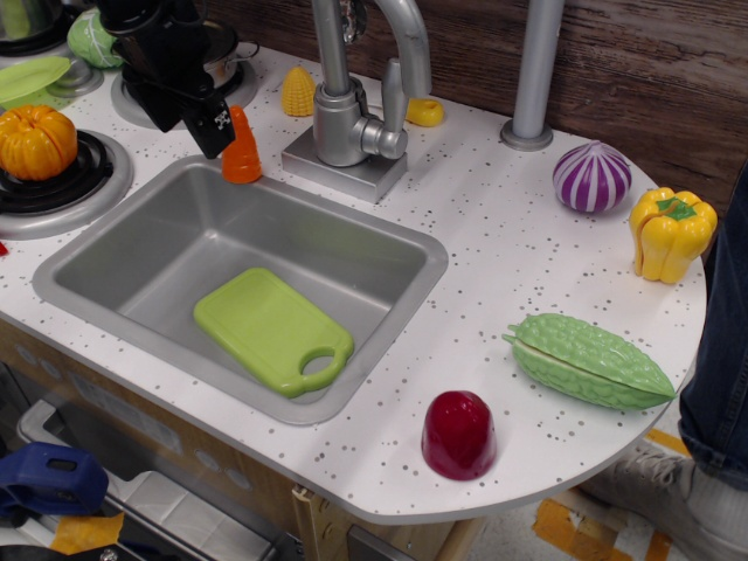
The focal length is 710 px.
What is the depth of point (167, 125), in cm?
53.9
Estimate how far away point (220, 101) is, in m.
0.476
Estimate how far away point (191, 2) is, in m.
0.453
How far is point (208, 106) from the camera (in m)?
0.471
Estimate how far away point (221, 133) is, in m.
0.505
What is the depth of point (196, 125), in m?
0.473
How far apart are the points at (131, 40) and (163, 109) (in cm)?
8.8
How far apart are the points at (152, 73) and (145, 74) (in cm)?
1.3
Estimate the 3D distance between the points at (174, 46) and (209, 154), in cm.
7.8
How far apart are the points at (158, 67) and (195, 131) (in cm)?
4.7
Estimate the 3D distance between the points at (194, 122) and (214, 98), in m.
0.022
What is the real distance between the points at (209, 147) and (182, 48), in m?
0.067
